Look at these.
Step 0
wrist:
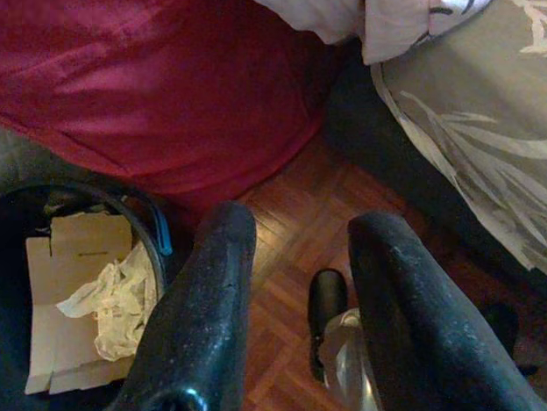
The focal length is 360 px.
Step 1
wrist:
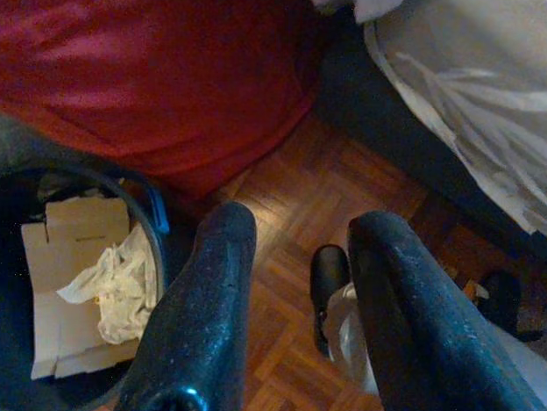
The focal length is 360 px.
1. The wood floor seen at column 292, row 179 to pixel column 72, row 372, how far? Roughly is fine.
45 centimeters
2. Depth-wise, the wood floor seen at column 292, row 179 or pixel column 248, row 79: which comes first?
pixel column 248, row 79
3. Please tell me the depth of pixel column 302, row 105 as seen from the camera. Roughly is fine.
57 centimeters
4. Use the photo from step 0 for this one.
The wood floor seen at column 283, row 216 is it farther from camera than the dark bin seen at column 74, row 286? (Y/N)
Y
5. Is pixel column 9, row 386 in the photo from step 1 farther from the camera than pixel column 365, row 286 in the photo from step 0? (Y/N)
Y
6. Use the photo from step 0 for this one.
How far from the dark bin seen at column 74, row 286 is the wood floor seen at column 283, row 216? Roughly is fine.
36 centimeters
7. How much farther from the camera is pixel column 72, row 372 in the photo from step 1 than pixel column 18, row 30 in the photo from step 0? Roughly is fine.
27 centimeters
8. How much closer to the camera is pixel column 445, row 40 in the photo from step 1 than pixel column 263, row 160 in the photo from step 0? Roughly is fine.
27 centimeters
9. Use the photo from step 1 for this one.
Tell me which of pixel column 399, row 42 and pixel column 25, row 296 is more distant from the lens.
pixel column 25, row 296
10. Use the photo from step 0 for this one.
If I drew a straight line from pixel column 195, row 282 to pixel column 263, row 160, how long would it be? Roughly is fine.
51 centimeters
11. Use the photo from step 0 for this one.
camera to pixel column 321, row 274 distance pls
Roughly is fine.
63 centimeters
